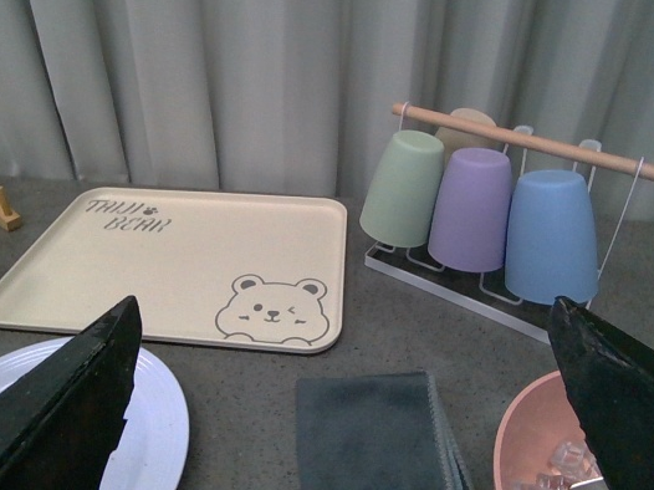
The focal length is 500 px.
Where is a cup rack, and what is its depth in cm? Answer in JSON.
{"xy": [485, 296], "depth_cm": 51.6}
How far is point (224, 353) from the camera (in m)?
0.468
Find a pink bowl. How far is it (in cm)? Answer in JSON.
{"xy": [519, 452], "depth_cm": 31.8}
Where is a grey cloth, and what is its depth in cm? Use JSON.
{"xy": [374, 433], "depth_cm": 38.1}
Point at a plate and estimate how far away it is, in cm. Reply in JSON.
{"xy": [148, 459], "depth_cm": 35.7}
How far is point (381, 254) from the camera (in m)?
0.582
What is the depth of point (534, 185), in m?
0.425
